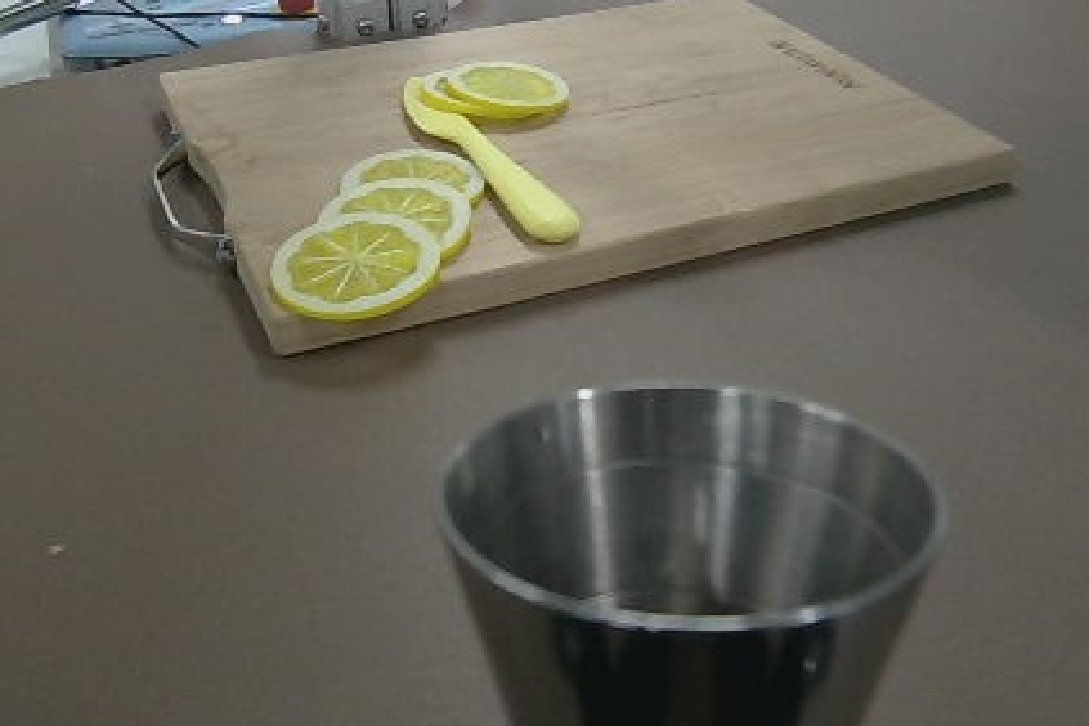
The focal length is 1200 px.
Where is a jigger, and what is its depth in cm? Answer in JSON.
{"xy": [693, 562], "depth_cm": 13.5}
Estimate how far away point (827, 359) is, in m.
0.41
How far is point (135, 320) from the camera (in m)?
0.43
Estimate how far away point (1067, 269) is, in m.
0.47
